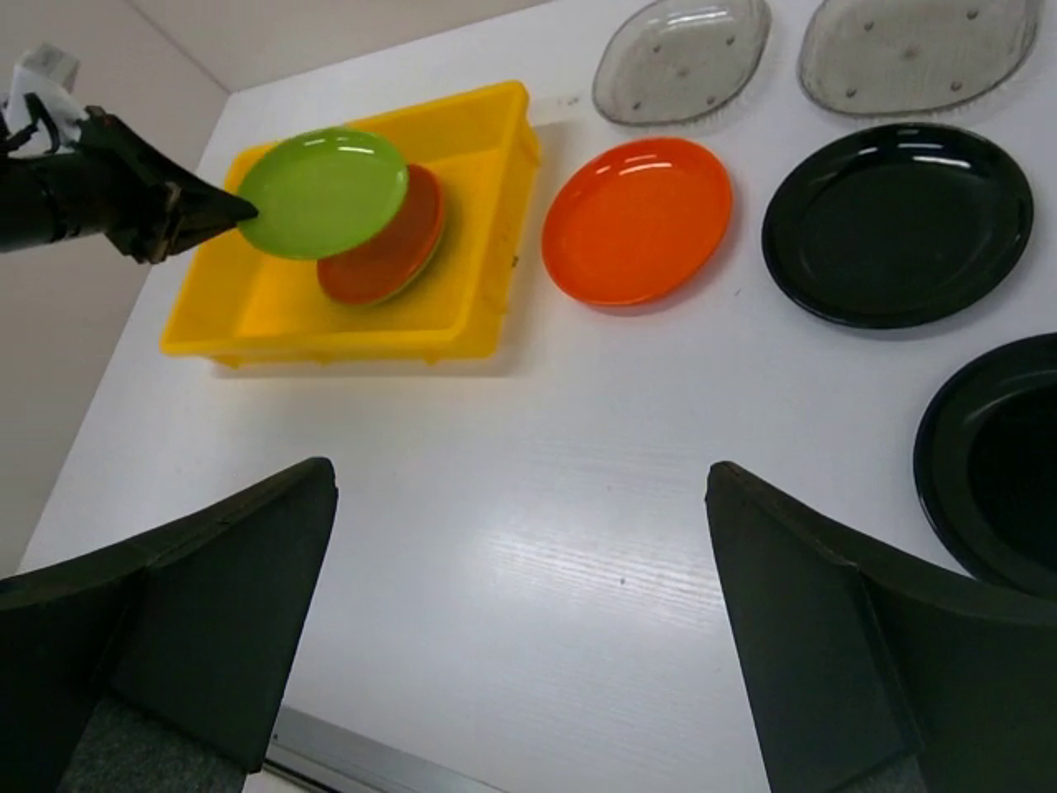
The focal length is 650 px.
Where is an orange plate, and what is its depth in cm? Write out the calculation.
Location: (636, 222)
Edge pixels: (552, 278), (723, 165)
Apparent size = sqrt((723 - 552)^2 + (278 - 165)^2) = 205 px
True size ≈ 15.1 cm
Depth = focal length * true size / apparent size = 650 * 15.1 / 205 = 47.9 cm
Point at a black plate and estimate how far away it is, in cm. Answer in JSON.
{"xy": [900, 222], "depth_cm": 41.0}
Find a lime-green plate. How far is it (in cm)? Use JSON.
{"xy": [327, 189], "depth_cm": 57.3}
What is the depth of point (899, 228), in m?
0.41
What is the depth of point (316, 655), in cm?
48.7
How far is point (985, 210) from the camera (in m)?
0.39
